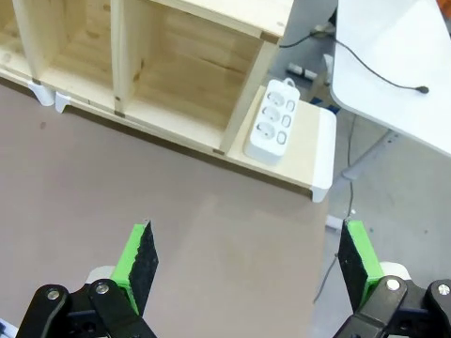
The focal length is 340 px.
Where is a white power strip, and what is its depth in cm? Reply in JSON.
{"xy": [275, 123], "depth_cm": 63.7}
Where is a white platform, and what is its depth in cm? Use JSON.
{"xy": [322, 146], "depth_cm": 68.3}
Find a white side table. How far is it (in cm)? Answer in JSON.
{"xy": [427, 120], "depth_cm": 94.9}
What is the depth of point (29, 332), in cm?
6.8
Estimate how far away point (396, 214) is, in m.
1.838
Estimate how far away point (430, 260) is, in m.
1.717
